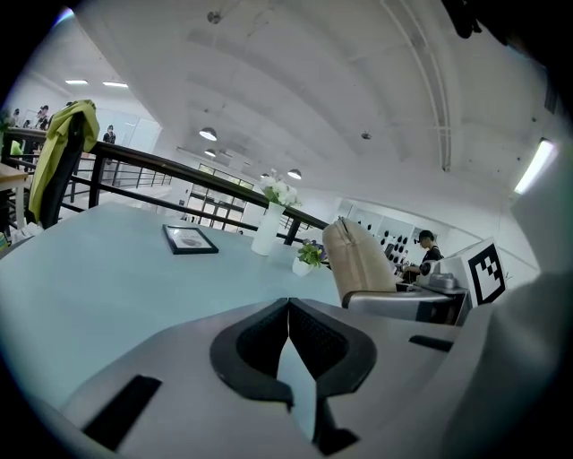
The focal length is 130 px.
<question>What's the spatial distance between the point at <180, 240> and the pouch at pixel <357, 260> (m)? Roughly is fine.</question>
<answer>roughly 0.50m</answer>
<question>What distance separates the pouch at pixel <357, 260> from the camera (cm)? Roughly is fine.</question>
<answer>roughly 12cm</answer>
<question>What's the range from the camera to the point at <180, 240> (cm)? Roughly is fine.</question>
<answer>roughly 38cm</answer>
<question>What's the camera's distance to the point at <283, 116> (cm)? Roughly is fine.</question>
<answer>roughly 309cm</answer>
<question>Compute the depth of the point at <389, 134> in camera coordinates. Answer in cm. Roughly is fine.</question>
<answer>roughly 230cm</answer>
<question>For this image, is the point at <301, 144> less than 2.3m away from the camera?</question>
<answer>no</answer>
